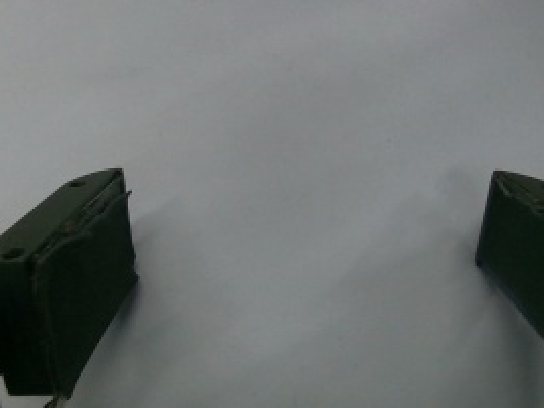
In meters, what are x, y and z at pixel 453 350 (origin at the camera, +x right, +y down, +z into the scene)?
(0.039, 0.031, 0.094)

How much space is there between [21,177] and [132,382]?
58mm

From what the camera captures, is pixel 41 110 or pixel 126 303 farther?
pixel 41 110

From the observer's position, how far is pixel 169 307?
0.317 feet

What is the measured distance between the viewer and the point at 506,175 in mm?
82

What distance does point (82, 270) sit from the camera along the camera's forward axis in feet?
0.232

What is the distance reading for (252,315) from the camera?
96 mm

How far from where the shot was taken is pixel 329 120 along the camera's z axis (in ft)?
0.391

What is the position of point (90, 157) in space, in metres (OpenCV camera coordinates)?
(-0.046, -0.012, 0.113)

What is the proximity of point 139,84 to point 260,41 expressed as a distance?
38 millimetres

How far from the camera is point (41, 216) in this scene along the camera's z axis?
0.070 meters

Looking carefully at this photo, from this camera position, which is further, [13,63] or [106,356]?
[13,63]

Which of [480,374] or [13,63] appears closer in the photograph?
[480,374]

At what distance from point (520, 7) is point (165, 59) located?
11.4cm

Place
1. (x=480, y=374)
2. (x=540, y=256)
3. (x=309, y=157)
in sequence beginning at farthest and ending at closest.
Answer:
(x=309, y=157)
(x=480, y=374)
(x=540, y=256)

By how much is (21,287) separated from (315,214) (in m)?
0.066

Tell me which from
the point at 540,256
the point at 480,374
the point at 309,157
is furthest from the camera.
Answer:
the point at 309,157

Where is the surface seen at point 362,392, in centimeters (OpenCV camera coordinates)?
(1.9, 3.9, 9.0)

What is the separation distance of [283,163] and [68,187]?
52mm

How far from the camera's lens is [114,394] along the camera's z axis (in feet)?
0.292

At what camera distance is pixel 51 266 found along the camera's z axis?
63mm

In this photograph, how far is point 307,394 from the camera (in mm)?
90

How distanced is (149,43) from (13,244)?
0.282 feet
